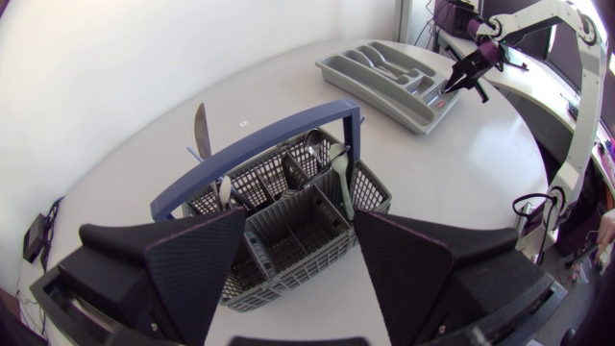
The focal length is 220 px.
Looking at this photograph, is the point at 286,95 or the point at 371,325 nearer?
the point at 371,325

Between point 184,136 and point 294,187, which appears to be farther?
point 184,136

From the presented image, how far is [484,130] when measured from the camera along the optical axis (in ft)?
1.382

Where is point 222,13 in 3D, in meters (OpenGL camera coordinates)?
(-0.238, 0.447, -0.546)

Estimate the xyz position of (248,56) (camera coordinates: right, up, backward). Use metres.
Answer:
(-0.177, 0.355, -0.698)

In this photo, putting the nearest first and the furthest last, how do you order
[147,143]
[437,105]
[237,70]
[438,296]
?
[438,296], [437,105], [147,143], [237,70]

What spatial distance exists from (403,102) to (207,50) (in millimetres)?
599

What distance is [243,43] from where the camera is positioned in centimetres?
65.7

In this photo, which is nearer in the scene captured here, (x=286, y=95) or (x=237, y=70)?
(x=286, y=95)

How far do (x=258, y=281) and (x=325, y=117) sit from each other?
25.4 cm

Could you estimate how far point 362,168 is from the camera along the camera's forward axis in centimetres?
26.4

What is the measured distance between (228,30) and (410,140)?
62.4cm

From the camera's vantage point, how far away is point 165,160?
47.7cm

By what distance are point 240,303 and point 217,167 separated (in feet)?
0.491

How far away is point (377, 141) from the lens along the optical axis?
438 millimetres

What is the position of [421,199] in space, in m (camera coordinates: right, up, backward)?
(0.219, -0.076, -0.340)

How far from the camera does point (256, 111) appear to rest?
1.791 ft

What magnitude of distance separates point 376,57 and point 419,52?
27.7cm

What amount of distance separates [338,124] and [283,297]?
1.204 ft

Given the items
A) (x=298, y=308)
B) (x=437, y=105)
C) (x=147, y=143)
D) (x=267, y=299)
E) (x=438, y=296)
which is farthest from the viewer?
(x=147, y=143)

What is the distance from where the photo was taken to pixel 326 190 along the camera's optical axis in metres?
0.287

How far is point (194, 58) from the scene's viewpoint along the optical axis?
1.910 ft

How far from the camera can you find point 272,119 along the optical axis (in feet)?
1.700
